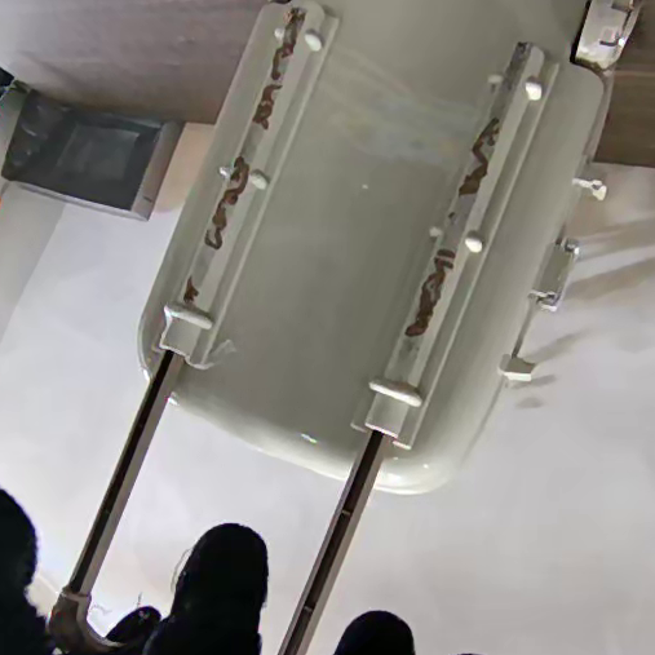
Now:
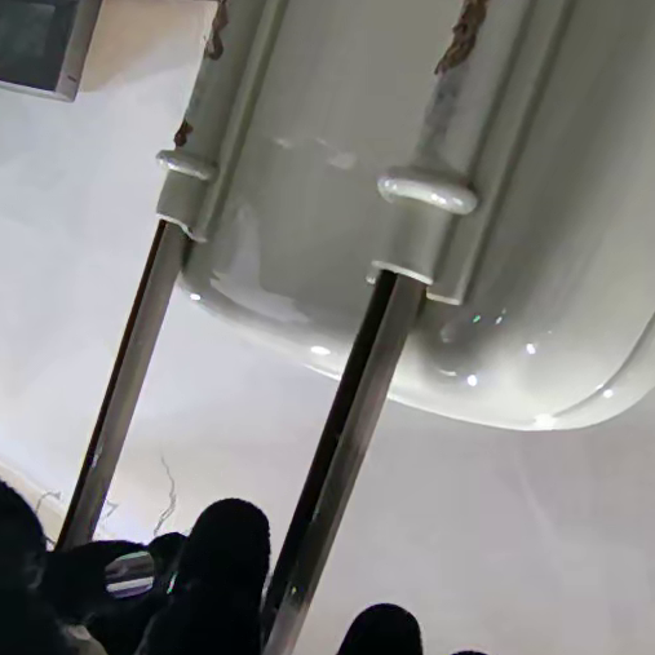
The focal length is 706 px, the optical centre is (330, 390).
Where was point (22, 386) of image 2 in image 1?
[68, 500]
